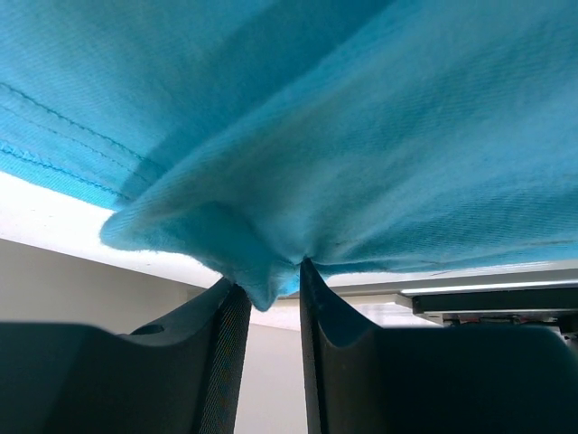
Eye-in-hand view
Find the distance between the spot at pixel (25, 143) and the camera. No need to be exact. Reply in plain English.
Answer: I'd estimate 79 millimeters.
Find the distance between the spot at pixel (510, 313) and the camera. No need to be exact. Reply in plain English.
Answer: I'd estimate 197 millimeters.
Find the distance between the spot at pixel (95, 90) and the camera. No need to be exact. Reply in plain English.
Answer: I'd estimate 65 millimeters.
Find the distance between the spot at pixel (402, 221) and the camera. No need to be exact. Reply in plain English.
Answer: I'd estimate 105 millimeters.
